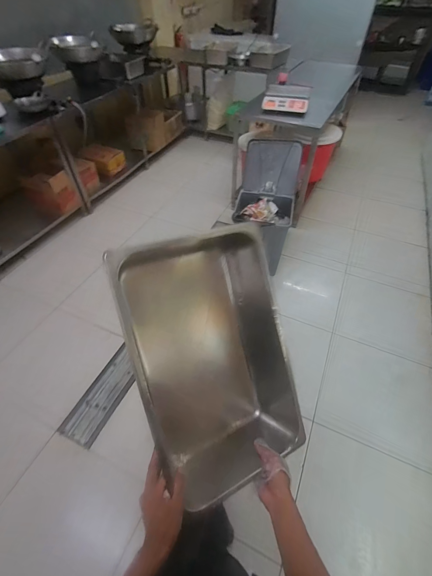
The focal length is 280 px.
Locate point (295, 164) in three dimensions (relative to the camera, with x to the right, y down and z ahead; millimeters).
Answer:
(584, -906, 2061)

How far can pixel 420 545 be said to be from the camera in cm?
116.5

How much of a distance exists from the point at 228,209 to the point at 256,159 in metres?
0.68

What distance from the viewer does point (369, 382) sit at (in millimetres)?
1726

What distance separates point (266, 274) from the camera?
2.064 feet

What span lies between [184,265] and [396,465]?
5.144ft

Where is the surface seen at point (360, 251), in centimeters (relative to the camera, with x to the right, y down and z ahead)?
(120.0, -30.3, 232.5)

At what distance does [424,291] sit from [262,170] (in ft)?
4.84

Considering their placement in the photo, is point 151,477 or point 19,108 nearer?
point 151,477

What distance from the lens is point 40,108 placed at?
2.13 metres

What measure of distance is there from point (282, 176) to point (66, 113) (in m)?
1.81

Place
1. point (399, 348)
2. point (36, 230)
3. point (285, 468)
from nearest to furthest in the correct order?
point (285, 468), point (399, 348), point (36, 230)

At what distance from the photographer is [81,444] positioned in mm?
1400

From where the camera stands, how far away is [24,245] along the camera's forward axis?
7.509 ft

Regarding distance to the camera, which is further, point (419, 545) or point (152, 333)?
point (419, 545)

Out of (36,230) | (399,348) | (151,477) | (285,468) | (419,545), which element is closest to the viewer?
(151,477)

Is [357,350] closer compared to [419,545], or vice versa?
[419,545]

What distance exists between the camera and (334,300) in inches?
76.47

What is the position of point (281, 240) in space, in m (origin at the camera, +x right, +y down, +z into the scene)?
(0.455, -0.328, 1.937)

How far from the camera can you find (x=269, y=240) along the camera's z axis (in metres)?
1.92

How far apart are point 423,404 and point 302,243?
4.831 feet

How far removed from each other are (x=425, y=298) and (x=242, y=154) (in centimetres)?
182.5

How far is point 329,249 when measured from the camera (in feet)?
7.92
